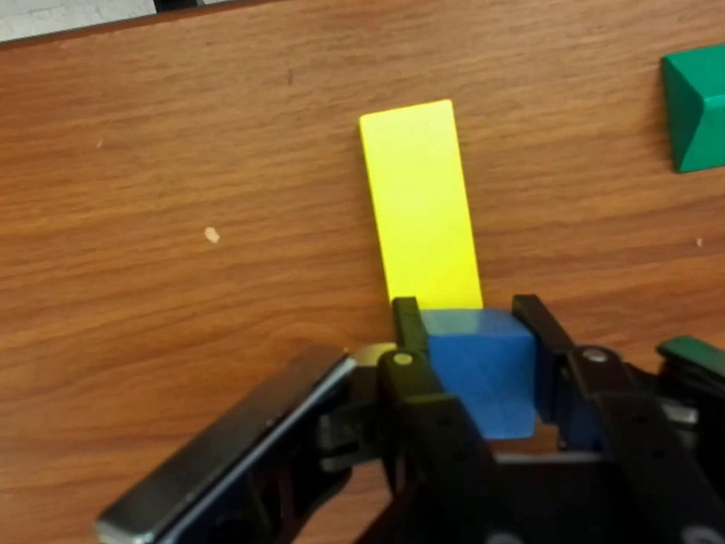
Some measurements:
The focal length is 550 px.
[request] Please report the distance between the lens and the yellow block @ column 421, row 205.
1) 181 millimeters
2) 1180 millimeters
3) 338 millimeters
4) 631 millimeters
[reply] 1)
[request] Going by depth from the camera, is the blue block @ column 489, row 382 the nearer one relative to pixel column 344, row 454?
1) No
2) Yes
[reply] 1)
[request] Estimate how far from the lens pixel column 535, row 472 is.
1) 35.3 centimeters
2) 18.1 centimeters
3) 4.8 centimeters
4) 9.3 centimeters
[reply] 4)
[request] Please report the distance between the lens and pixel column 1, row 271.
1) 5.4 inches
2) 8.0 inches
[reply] 2)
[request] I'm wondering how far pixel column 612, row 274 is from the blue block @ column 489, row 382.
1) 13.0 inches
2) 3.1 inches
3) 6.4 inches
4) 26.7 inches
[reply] 2)
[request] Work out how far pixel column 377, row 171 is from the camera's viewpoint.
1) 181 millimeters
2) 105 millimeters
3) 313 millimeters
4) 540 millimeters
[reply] 1)
